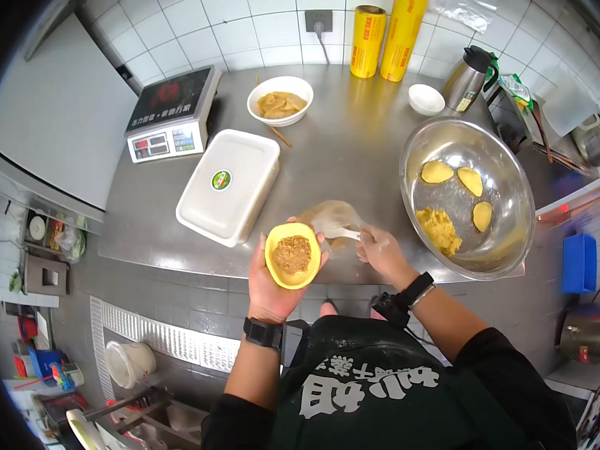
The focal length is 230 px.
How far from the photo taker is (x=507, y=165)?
0.42m

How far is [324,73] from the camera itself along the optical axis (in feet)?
2.42

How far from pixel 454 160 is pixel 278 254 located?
1.582 feet

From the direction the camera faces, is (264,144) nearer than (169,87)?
Yes

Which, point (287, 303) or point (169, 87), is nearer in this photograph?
point (287, 303)

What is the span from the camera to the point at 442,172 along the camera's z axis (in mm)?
532

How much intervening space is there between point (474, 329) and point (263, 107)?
2.380 feet

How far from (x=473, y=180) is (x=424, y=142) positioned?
0.20 m

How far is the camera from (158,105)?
1.949 feet

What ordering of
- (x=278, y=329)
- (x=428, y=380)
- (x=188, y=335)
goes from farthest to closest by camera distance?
(x=188, y=335) → (x=278, y=329) → (x=428, y=380)

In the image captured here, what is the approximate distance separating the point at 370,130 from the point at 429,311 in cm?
64.9

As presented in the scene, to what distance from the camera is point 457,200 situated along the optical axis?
53.1cm

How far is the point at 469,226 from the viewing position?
0.51m

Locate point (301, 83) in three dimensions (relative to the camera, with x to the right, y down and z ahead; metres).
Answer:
(-0.004, -0.412, 0.585)

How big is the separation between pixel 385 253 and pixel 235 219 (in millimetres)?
315

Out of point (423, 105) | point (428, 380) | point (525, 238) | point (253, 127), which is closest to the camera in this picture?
point (428, 380)

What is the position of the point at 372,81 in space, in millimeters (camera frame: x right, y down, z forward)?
(253, -528, 698)

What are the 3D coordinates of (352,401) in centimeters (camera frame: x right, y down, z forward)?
(5.3, 19.4, 19.4)

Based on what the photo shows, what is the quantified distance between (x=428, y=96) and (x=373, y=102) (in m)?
0.22

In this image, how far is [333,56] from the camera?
67.0 cm

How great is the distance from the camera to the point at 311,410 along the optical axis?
0.625 ft

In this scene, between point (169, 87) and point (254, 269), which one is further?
point (169, 87)

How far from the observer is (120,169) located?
705 millimetres
